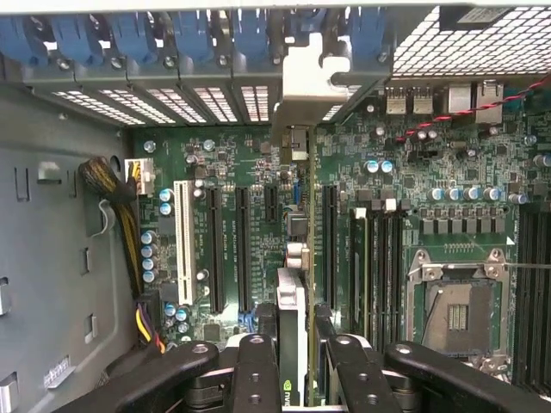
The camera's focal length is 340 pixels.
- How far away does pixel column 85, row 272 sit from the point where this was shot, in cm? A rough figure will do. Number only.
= 19
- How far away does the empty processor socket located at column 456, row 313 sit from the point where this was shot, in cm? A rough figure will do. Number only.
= 25
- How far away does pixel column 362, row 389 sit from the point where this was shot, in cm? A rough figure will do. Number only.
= 8
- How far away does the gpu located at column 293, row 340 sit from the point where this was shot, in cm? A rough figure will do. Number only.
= 13
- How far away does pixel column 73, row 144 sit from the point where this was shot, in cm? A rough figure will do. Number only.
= 18
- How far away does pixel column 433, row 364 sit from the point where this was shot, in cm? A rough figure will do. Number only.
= 9
